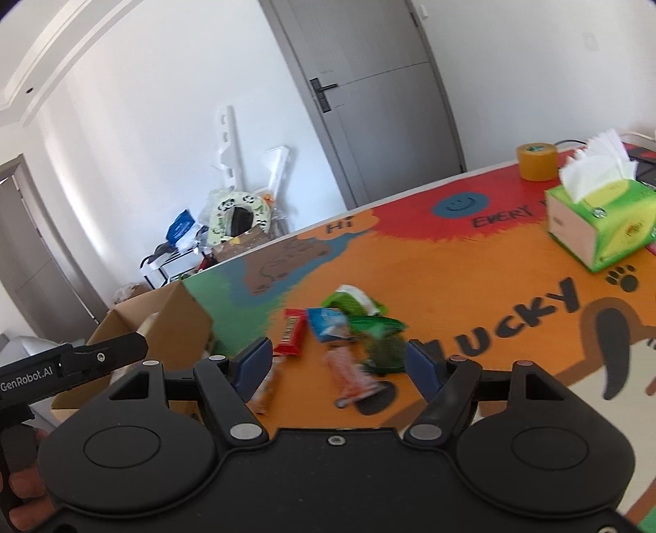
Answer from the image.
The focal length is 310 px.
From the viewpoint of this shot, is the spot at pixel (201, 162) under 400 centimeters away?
Yes.
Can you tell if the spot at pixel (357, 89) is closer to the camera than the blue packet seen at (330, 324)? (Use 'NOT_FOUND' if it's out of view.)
No.
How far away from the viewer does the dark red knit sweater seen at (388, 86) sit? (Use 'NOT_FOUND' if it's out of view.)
NOT_FOUND
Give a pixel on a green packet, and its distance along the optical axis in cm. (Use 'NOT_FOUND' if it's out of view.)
(381, 340), 23.4 centimeters
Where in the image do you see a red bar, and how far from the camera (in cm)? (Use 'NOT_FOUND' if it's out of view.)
(292, 332), 31.6 centimeters
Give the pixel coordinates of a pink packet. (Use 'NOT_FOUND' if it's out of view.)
(351, 377)
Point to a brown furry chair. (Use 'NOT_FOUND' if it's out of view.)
NOT_FOUND
